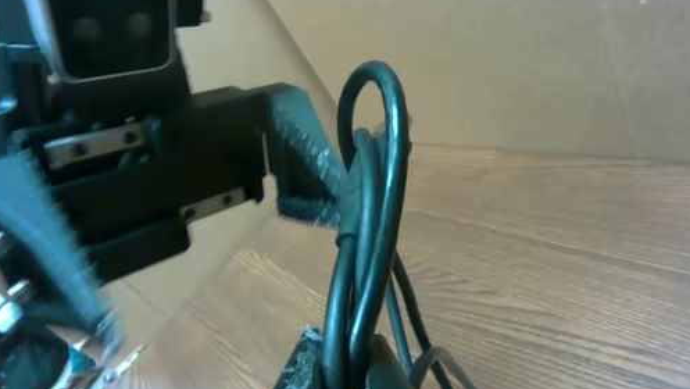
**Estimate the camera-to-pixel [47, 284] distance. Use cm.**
That's 16.6 cm.

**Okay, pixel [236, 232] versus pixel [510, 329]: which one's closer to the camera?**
The nearer one is pixel [510, 329].

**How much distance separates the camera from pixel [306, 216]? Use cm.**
22.2 cm or so.

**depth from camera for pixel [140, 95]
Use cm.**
Looks like 18.5 cm.

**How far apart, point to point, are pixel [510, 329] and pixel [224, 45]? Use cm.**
Around 81.6 cm, point to point.

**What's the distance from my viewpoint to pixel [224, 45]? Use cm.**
Maybe 99.1 cm.

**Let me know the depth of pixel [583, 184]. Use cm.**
Pixel [583, 184] sits about 61.3 cm away.

